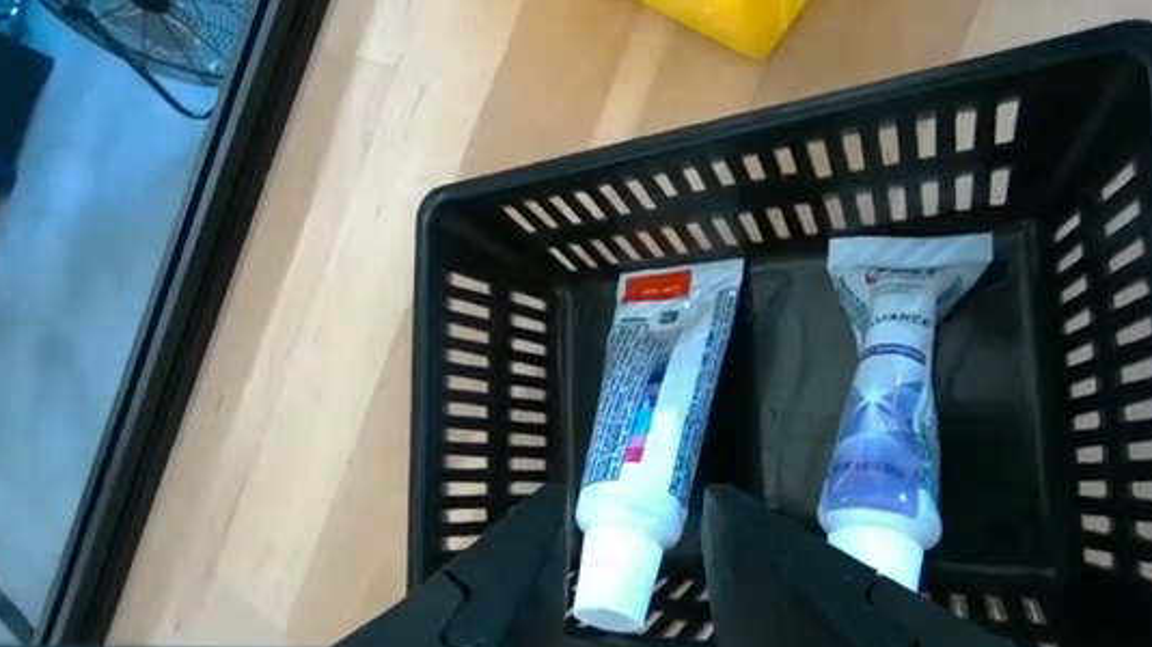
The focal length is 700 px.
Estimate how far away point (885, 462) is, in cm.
13.3
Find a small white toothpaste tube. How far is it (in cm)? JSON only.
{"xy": [676, 303], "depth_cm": 19.1}
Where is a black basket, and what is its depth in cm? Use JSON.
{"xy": [1021, 145], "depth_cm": 13.7}
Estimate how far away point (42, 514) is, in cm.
186.6
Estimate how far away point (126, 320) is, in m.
1.766
